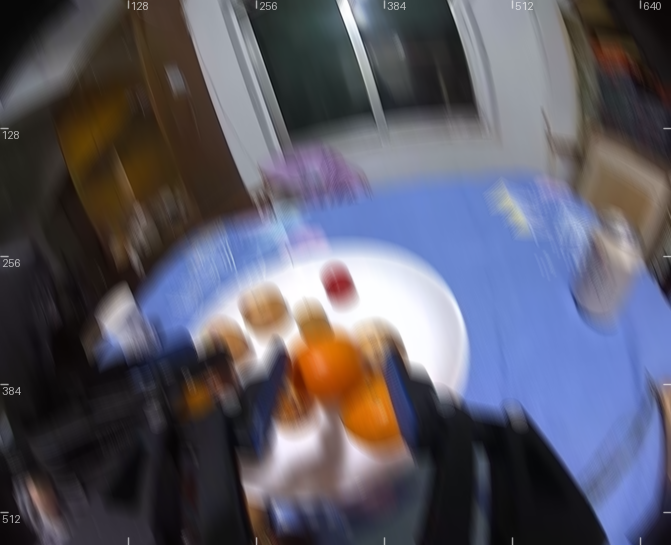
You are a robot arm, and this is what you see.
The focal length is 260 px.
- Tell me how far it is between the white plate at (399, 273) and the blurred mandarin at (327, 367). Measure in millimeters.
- approx. 143 millimeters
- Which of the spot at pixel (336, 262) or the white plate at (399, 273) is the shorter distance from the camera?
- the white plate at (399, 273)
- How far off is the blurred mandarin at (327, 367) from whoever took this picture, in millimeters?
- approx. 133 millimeters
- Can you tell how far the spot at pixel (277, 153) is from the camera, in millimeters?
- approx. 1268 millimeters
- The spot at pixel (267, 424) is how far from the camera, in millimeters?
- approx. 71 millimeters
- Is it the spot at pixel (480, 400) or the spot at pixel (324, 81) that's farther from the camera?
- the spot at pixel (324, 81)
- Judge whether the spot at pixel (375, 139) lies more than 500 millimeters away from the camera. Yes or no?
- yes
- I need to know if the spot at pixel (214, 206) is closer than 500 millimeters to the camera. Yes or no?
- no
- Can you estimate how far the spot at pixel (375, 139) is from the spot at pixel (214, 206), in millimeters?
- approx. 864 millimeters
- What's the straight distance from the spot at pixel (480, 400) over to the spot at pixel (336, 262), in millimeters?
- approx. 204 millimeters
